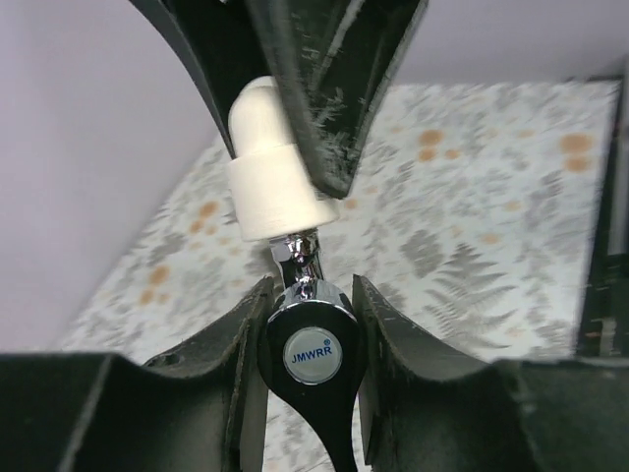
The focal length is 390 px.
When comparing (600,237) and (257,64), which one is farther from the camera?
(600,237)

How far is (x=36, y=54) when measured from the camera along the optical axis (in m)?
0.553

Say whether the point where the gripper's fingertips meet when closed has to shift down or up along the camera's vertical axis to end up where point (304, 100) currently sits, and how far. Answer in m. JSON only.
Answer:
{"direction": "up", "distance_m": 0.063}

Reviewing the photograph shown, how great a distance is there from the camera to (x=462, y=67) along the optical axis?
72.1 cm

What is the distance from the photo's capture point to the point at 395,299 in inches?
19.07

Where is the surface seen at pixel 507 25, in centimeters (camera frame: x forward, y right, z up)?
(63.1, 31.0, 35.1)

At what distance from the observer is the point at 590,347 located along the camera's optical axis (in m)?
0.386

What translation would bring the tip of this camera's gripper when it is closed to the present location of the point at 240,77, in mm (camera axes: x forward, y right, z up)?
(12, -32, 87)

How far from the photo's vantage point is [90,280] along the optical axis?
0.678 m

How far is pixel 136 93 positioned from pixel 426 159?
0.524 metres

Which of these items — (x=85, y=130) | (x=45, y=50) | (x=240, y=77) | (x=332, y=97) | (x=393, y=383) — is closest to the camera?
(x=393, y=383)

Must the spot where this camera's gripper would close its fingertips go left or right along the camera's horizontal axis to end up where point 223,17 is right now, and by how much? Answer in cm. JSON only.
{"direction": "left", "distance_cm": 3.8}

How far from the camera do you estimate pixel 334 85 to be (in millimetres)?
129

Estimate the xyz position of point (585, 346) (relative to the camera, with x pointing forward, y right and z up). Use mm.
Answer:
(389, 270, -112)

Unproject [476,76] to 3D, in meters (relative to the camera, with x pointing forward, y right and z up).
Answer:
(0.721, 0.294, 0.304)

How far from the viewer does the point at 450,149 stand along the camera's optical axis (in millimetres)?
600

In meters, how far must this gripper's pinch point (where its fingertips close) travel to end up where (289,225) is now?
0.033

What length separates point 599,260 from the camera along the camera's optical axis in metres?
0.435

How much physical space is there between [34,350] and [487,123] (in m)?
0.817

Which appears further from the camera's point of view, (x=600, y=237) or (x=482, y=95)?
(x=482, y=95)

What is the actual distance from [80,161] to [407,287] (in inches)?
22.00

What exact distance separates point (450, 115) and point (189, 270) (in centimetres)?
50.4

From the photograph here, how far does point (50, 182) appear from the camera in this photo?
1.957 feet

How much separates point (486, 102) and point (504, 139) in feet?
0.312

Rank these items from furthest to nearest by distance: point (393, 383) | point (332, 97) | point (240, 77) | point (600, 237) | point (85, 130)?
point (85, 130) > point (600, 237) > point (240, 77) > point (332, 97) > point (393, 383)

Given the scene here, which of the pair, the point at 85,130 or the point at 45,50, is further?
the point at 85,130

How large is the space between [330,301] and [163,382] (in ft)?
0.275
